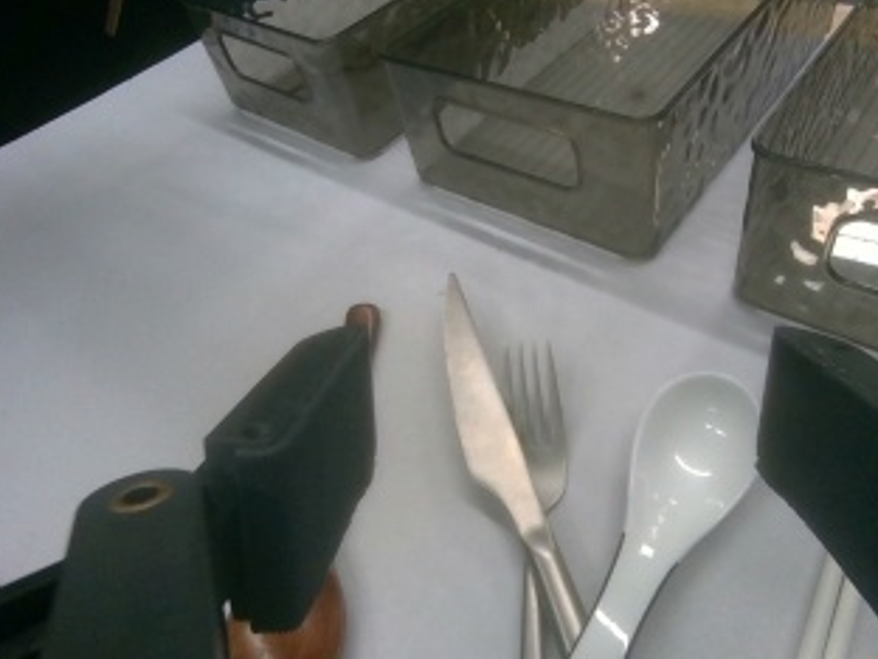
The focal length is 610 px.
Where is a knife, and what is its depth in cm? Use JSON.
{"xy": [488, 440], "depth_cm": 22.2}
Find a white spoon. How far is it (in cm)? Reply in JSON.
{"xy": [693, 477], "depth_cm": 20.5}
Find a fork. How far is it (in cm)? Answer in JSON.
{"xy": [536, 398], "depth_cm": 24.7}
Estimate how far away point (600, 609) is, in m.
0.177
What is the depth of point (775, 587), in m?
0.191
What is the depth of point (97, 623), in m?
0.047
